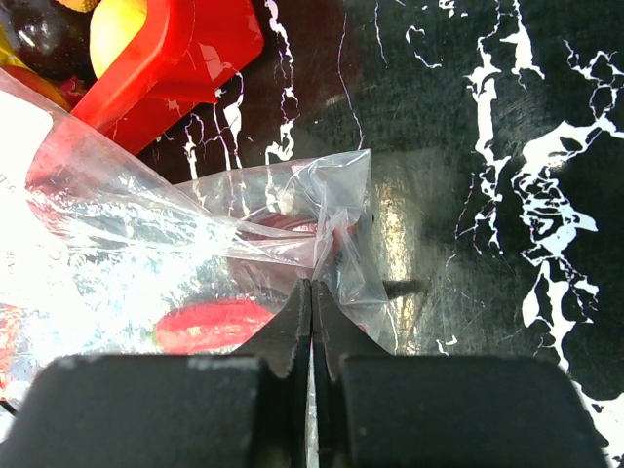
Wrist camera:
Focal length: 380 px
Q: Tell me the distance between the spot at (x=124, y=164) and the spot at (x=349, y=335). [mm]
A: around 151 millimetres
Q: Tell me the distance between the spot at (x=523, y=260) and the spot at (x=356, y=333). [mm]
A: around 106 millimetres
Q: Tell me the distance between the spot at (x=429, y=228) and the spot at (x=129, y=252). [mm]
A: around 149 millimetres
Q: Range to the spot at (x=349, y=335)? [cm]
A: around 9.0 centimetres
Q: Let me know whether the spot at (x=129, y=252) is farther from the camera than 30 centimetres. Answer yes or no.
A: no
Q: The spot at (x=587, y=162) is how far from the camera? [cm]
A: around 14.2 centimetres
